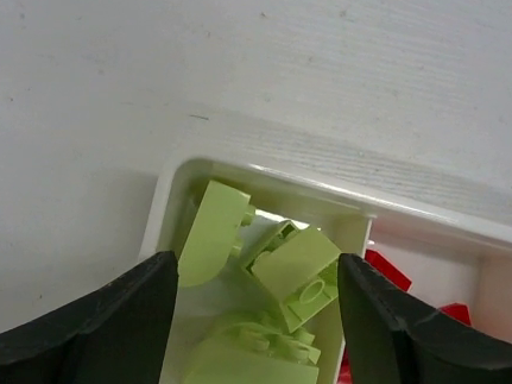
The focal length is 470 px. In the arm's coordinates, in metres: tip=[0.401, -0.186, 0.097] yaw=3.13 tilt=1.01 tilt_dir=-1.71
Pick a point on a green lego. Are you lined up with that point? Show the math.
Green lego: pixel (225, 211)
Going straight down, the gripper lands at: (241, 262)
Offset right in the picture ≈ -0.009 m
Offset up in the picture ≈ 0.022 m
Picture right, in the arm's axes = (cos(yaw), sin(yaw)) = (cos(3.13), sin(3.13)) = (-1.000, 0.012)
Picture up, in the arm's axes = (-sin(yaw), cos(yaw)) = (-0.012, -1.000)
Move = offset right × picture right + offset up × picture up = -0.009 × (-1.000, 0.012) + 0.022 × (-0.012, -1.000) = (0.009, -0.022) m
Goal = tip + move = (0.401, -0.186) + (0.009, -0.022) = (0.410, -0.208) m
Length of the move = √(0.009² + (-0.022)²) = 0.024 m
Lined up (within 0.02 m)? 0.024 ≥ 0.02, so no
